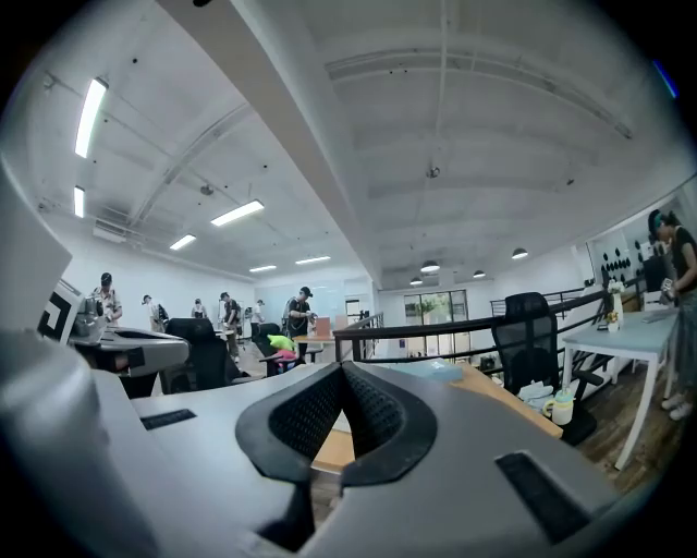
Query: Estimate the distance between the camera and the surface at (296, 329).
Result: About 9.5 feet
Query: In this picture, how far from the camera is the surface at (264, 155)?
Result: About 6.9 feet
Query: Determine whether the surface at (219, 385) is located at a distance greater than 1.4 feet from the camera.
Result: Yes
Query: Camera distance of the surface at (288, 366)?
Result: About 4.9 feet
